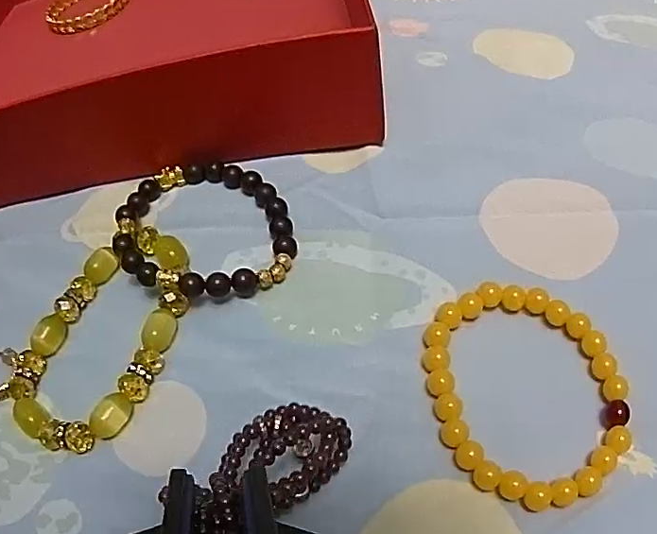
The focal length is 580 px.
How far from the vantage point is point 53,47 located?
30.8 cm

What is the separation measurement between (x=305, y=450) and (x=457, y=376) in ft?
0.15

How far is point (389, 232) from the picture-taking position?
0.19m

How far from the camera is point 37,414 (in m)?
0.16

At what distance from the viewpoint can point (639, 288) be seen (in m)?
0.17

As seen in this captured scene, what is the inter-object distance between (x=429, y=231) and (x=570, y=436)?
0.08m

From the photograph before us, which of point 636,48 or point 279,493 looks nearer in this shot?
point 279,493

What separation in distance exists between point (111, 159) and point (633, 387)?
0.641ft

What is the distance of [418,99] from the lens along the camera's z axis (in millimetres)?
233

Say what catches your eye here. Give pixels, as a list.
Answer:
- dark brown bead bracelet (216, 240)
- coiled purple bead bracelet (296, 443)
- orange-yellow bracelet (527, 401)
- yellow-green bracelet (112, 363)

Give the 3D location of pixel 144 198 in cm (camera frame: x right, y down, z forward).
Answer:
(-6.6, -2.6, 20.6)

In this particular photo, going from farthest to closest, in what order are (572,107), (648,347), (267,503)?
(572,107) → (648,347) → (267,503)

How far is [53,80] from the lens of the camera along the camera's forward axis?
28.3 centimetres

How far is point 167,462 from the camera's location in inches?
5.92

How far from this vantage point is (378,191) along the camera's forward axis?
20.4 cm

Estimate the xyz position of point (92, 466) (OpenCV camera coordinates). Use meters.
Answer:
(-0.067, 0.057, 0.151)

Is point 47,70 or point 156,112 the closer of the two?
point 156,112

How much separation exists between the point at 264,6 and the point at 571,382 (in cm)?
24.7
